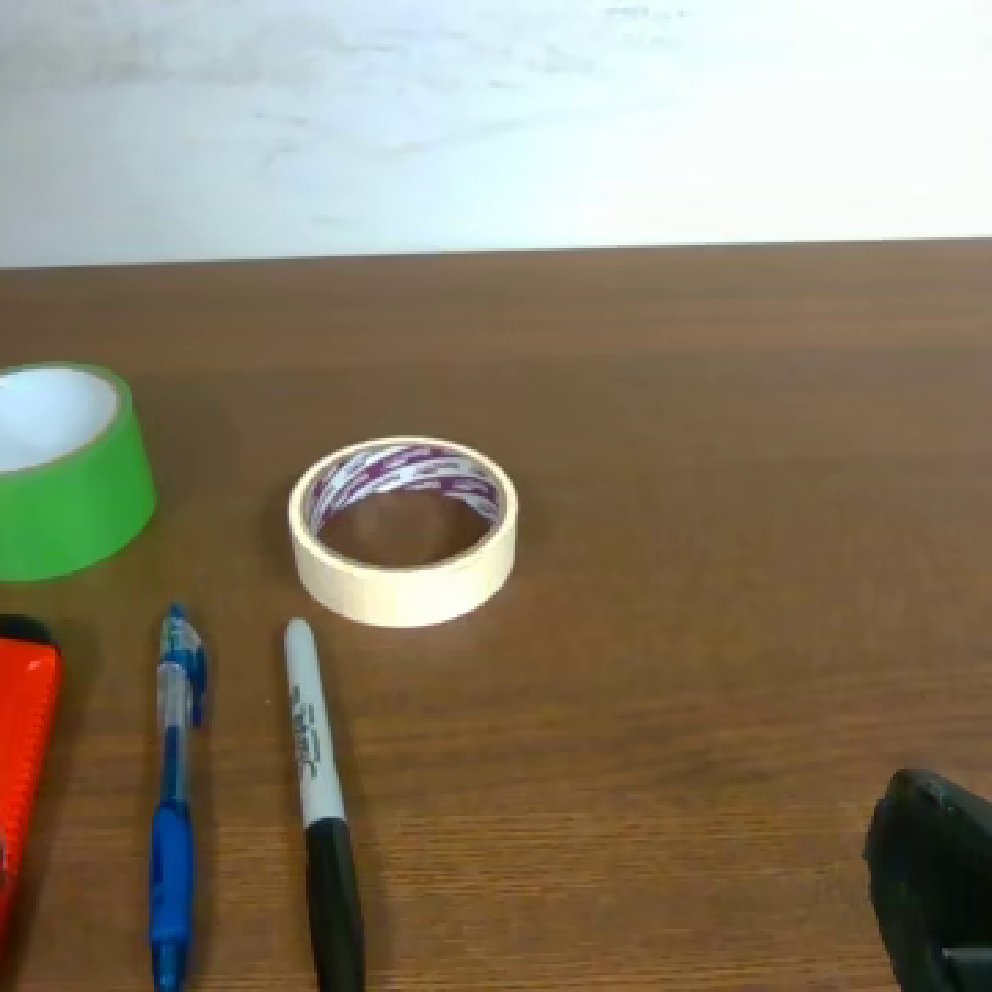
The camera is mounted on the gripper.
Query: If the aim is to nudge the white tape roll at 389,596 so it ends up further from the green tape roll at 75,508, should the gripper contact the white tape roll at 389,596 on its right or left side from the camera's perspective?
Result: Left.
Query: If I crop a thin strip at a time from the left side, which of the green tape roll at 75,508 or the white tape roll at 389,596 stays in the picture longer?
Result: The white tape roll.
